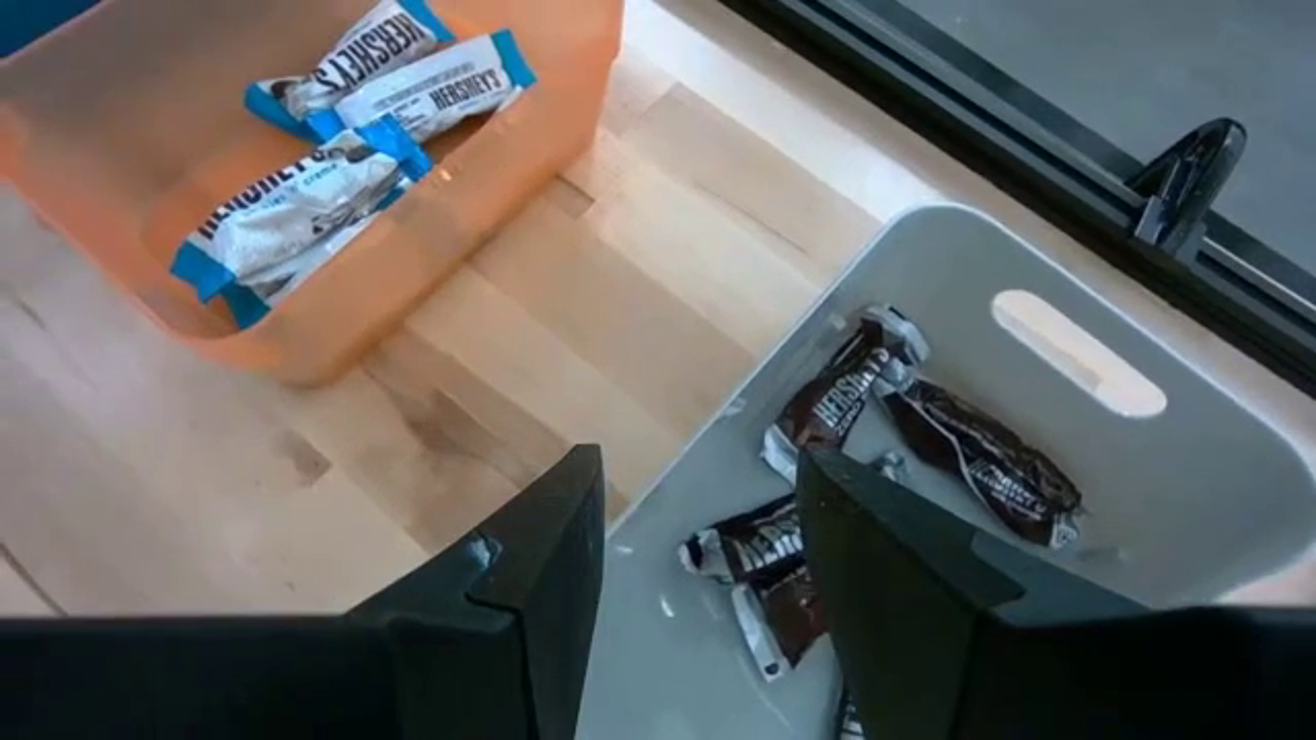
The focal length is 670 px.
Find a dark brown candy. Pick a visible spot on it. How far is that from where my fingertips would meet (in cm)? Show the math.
Where the fingertips would meet: pixel (719, 479), depth ≈ 10.9 cm
Dark brown candy: pixel (957, 438), depth ≈ 23.3 cm
Forward = object depth − fingertip depth = 23.3 − 10.9 = 12.4 cm
Right of the fingertips ≈ 9.5 cm
Down from the fingertips ≈ 0.7 cm
Total distance = √(forward² + right² + down²) = √(12.4² + 9.5² + 0.7²) = 15.6 cm
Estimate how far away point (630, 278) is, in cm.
27.0
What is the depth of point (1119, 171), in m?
0.290
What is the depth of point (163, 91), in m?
0.240
